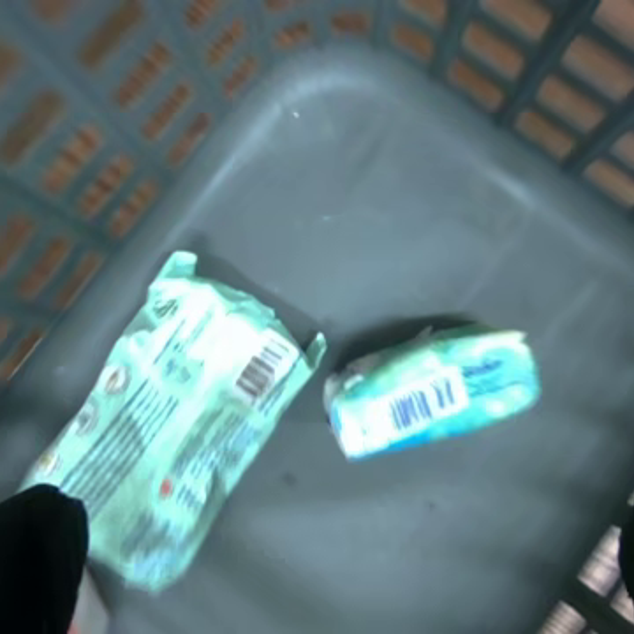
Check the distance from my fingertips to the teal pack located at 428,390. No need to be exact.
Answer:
11 centimetres.
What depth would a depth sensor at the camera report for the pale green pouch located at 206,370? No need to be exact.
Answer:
22 centimetres.
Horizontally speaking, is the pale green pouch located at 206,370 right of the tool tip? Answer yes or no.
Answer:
No.
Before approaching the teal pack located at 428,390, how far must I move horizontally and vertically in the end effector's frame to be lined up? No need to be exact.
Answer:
3 centimetres to the right; 4 centimetres down.
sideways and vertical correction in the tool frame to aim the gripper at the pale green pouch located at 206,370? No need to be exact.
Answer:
5 centimetres to the left; 5 centimetres down.
